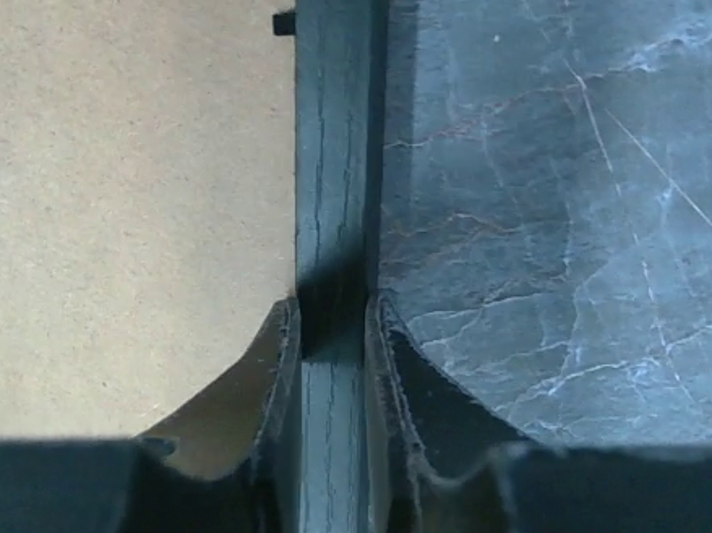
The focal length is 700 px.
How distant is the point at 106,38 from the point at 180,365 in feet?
0.25

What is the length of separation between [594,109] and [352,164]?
0.05 metres

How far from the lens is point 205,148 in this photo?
0.14 meters

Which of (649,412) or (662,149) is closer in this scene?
(662,149)

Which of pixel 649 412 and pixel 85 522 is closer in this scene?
pixel 85 522

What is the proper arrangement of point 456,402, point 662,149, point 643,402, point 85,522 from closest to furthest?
point 85,522 < point 456,402 < point 662,149 < point 643,402

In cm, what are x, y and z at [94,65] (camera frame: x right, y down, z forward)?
(-5.3, -4.1, 14.1)

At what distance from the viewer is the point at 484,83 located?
137 mm

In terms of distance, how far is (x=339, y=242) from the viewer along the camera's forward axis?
14.5 centimetres

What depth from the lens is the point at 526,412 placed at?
0.16 meters

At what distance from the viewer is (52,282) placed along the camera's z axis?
0.535 ft

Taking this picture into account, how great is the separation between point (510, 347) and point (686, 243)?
0.04 meters

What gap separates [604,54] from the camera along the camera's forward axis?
0.13 metres

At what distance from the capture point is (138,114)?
143 mm

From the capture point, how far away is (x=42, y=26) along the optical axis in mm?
139

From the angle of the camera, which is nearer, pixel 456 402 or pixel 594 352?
pixel 456 402

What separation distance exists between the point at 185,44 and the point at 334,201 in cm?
4.3

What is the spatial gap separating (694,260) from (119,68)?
0.404ft

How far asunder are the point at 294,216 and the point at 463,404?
68 millimetres

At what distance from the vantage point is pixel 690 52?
0.420ft

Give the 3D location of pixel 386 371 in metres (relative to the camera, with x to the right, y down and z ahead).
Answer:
(0.004, 0.015, 0.102)

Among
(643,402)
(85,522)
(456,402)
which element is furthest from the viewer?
(643,402)

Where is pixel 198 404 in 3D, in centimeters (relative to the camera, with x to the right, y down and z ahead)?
(-2.0, 1.8, 9.1)
